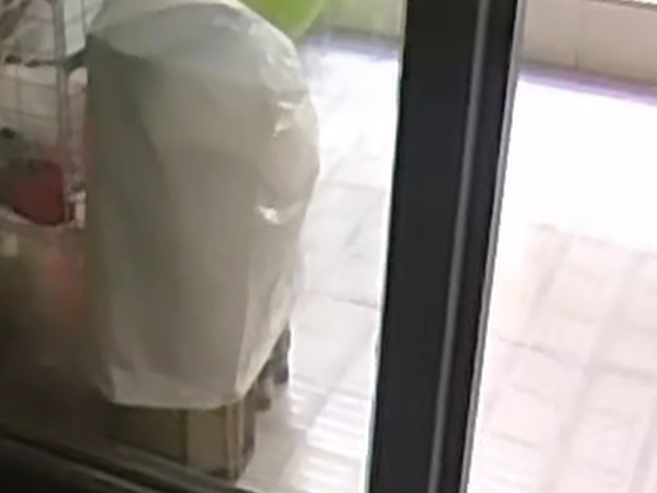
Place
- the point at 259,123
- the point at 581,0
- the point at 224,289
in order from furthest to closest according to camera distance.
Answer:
1. the point at 581,0
2. the point at 224,289
3. the point at 259,123

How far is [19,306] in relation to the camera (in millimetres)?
1521

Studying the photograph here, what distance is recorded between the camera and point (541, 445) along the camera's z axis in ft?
5.388

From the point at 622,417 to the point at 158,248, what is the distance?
667 mm

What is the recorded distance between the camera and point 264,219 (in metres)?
1.338

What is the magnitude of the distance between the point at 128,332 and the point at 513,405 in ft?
1.770

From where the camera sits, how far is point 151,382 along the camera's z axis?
146.2cm

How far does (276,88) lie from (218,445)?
544mm

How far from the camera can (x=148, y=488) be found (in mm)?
1331

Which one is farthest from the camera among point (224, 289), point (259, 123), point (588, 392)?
point (588, 392)

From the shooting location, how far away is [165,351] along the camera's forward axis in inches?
56.74

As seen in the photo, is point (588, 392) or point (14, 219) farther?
point (588, 392)

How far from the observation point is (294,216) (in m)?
1.347

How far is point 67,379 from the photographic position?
154.9cm

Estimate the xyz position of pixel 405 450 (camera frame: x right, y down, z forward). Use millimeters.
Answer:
(72, 193, 1248)

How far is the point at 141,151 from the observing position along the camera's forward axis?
1.307 m

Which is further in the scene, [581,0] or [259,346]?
[581,0]

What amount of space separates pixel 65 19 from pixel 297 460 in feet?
2.063

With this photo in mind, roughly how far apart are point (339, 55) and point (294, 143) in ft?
3.535

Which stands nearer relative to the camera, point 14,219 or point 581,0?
point 14,219

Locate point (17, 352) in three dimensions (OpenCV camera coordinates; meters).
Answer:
(-0.380, 0.131, 1.548)

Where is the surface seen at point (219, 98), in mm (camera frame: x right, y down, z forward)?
(-106, -144, 1241)

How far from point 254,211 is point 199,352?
0.202m
